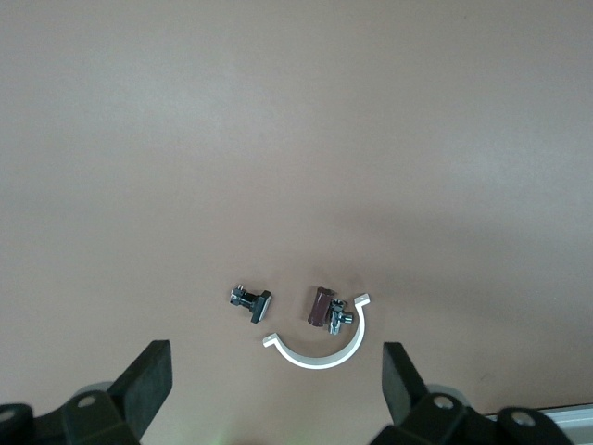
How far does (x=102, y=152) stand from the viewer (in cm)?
57.7

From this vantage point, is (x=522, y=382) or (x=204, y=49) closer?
(x=204, y=49)

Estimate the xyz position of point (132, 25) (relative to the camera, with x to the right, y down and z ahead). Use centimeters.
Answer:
(-25.3, -30.4, 53.8)

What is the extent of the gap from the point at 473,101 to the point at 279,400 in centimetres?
61.0

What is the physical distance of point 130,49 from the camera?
1.789 feet

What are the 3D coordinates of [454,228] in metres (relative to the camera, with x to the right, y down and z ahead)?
(0.257, 0.003, 0.594)

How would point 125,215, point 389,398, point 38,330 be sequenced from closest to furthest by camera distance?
1. point 389,398
2. point 125,215
3. point 38,330

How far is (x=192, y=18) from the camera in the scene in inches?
21.07

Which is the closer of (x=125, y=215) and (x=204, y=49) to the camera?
(x=204, y=49)

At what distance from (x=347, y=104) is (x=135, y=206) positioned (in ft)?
1.26

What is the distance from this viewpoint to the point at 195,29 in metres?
0.54

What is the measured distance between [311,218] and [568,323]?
0.49m

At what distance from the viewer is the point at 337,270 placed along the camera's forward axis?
2.007 ft

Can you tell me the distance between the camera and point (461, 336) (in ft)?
2.08

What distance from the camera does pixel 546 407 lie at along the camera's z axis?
2.165ft

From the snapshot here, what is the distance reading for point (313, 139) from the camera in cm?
56.9

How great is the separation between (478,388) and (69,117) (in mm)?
845
